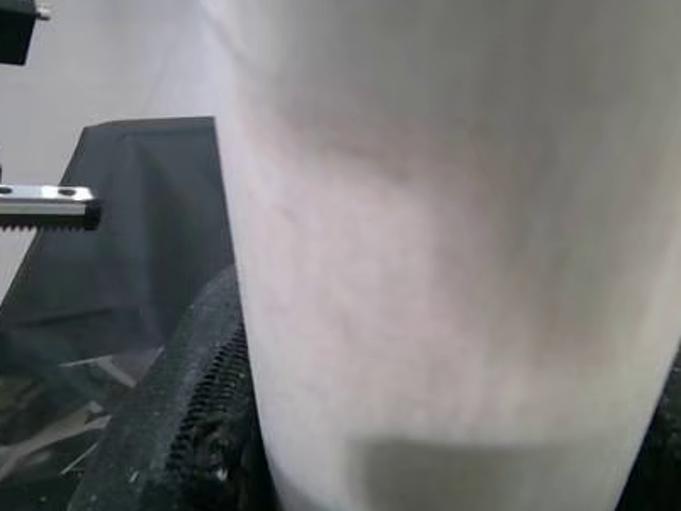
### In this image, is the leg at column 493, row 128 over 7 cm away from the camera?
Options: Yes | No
No

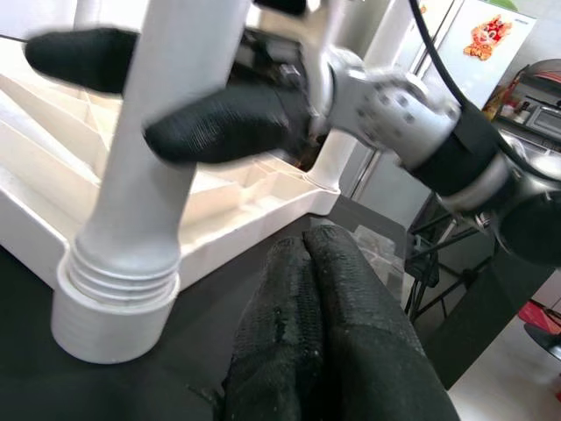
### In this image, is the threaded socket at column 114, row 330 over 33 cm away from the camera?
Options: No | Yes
No

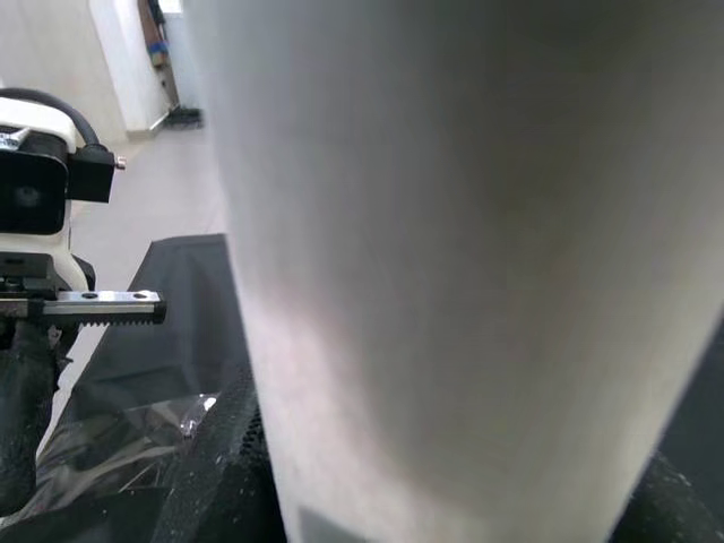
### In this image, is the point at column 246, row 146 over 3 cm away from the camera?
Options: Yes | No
Yes

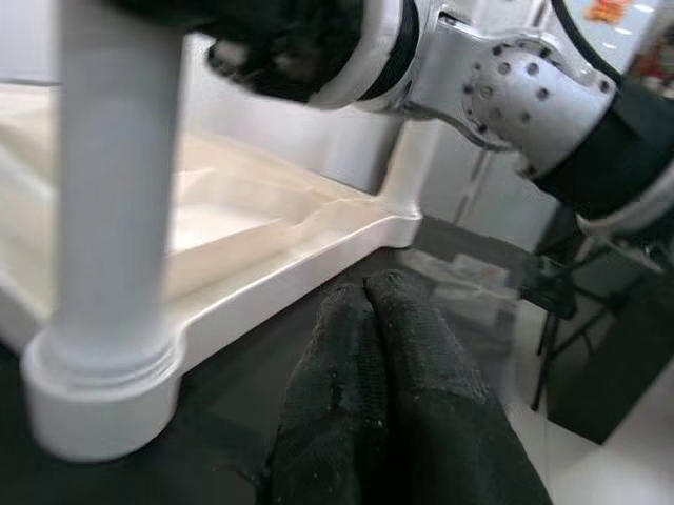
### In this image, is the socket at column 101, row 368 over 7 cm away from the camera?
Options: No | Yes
Yes

